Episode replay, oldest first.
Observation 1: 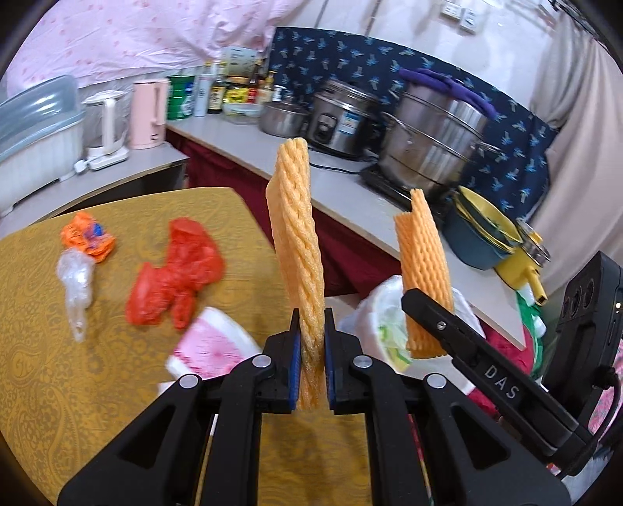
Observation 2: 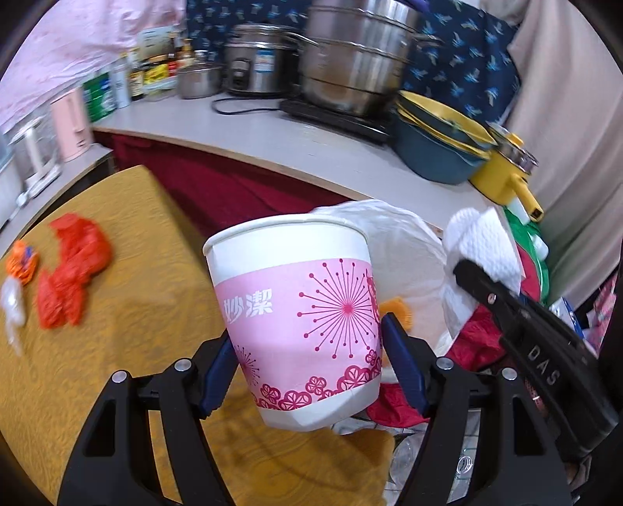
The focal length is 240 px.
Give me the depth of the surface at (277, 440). 16.3 centimetres
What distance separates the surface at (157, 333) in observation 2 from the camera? 20.3 centimetres
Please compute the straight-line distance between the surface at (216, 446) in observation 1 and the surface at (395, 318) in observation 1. 50.1 centimetres
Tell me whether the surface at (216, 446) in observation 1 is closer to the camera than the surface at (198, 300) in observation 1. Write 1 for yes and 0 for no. 1
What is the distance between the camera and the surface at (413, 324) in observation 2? 35.6 centimetres
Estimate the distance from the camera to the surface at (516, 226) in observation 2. 50.3 centimetres
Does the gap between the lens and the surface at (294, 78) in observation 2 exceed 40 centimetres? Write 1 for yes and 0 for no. 1
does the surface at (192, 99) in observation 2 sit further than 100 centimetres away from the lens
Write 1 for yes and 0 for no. 0
